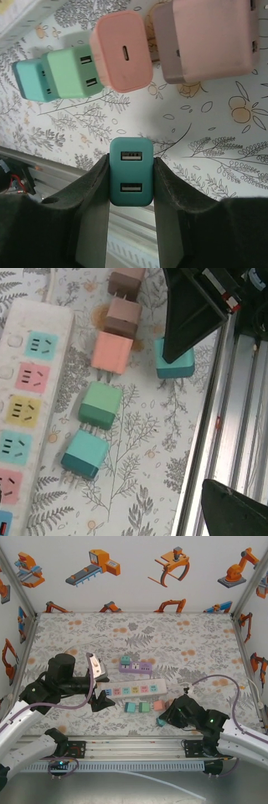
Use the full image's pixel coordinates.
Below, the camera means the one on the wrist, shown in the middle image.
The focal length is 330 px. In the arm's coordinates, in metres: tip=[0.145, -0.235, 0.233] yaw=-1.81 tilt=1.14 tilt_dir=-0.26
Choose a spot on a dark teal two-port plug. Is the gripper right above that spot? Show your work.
Dark teal two-port plug: at (175, 364)
Where the gripper would land: (91, 515)
Gap right in the picture: about 0.095 m
Gap up in the picture: about 0.168 m
Picture right, in the arm's axes = (cos(yaw), sin(yaw)) = (cos(-1.81), sin(-1.81)) = (-0.237, -0.972)
Picture up, in the arm's axes = (-sin(yaw), cos(yaw)) = (0.972, -0.237)
Move = gap right * picture right + gap up * picture up = 0.095 * (-0.237, -0.972) + 0.168 * (0.972, -0.237) = (0.141, -0.132) m
Target = tip + move = (0.145, -0.235) + (0.141, -0.132) = (0.286, -0.367) m
Length of the move = sqrt(0.141^2 + (-0.132)^2) = 0.193 m
Lined up (within 0.02 m)? 0.193 >= 0.02, so no
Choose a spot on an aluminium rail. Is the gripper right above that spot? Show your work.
Aluminium rail: at (250, 452)
Where the gripper would land: (91, 515)
Gap right in the picture: about 0.195 m
Gap up in the picture: about 0.077 m
Picture right, in the arm's axes = (cos(yaw), sin(yaw)) = (cos(-1.81), sin(-1.81)) = (-0.237, -0.972)
Picture up, in the arm's axes = (-sin(yaw), cos(yaw)) = (0.972, -0.237)
Move = gap right * picture right + gap up * picture up = 0.195 * (-0.237, -0.972) + 0.077 * (0.972, -0.237) = (0.029, -0.208) m
Target = tip + move = (0.145, -0.235) + (0.029, -0.208) = (0.174, -0.443) m
Length of the move = sqrt(0.029^2 + (-0.208)^2) = 0.210 m
Lined up (within 0.02 m)? 0.210 >= 0.02, so no
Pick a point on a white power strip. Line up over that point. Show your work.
White power strip: at (20, 401)
Where the gripper would land: (91, 515)
Gap right in the picture: about -0.080 m
Gap up in the picture: about 0.121 m
Picture right, in the arm's axes = (cos(yaw), sin(yaw)) = (cos(-1.81), sin(-1.81)) = (-0.237, -0.972)
Picture up, in the arm's axes = (-sin(yaw), cos(yaw)) = (0.972, -0.237)
Move = gap right * picture right + gap up * picture up = -0.080 * (-0.237, -0.972) + 0.121 * (0.972, -0.237) = (0.137, 0.049) m
Target = tip + move = (0.145, -0.235) + (0.137, 0.049) = (0.282, -0.186) m
Length of the move = sqrt(0.137^2 + 0.049^2) = 0.145 m
Lined up before moving (within 0.02 m)? 0.145 >= 0.02, so no
